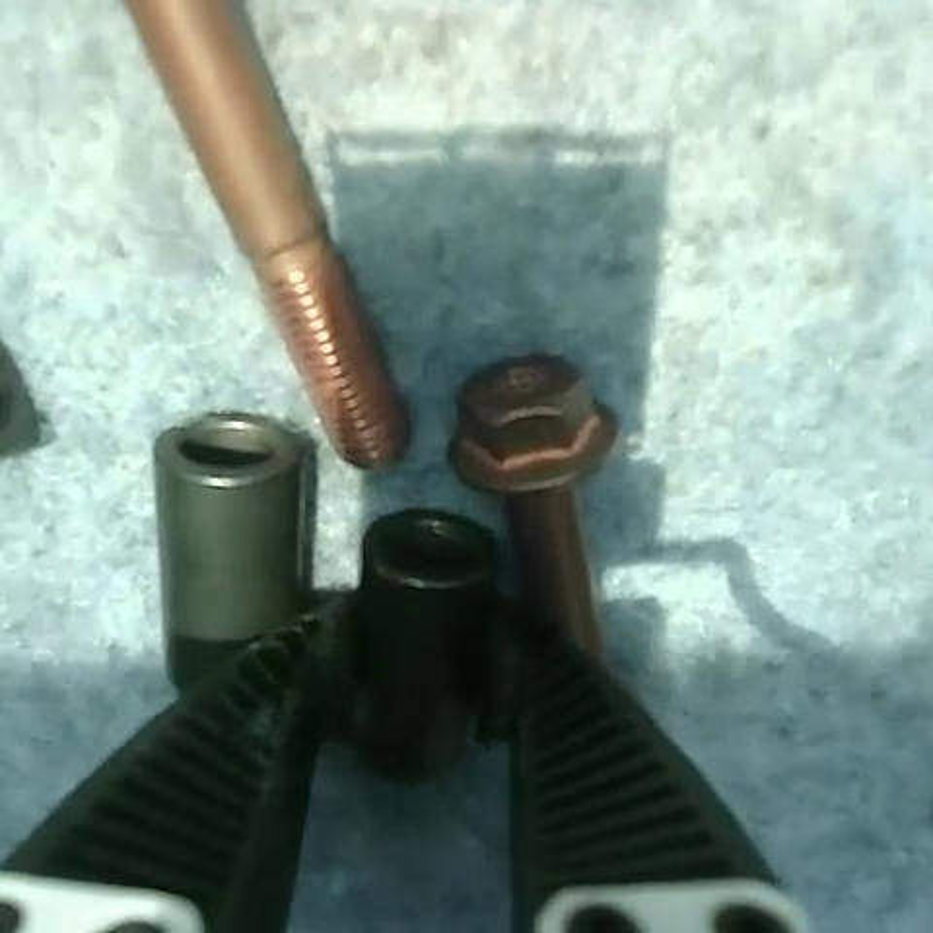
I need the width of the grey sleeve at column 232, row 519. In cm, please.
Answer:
2 cm
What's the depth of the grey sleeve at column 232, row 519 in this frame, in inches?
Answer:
4 in
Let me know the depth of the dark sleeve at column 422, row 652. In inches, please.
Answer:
4 in
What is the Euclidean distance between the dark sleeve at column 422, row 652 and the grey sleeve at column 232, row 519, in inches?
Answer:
1 in
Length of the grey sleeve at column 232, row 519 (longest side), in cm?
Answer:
3 cm
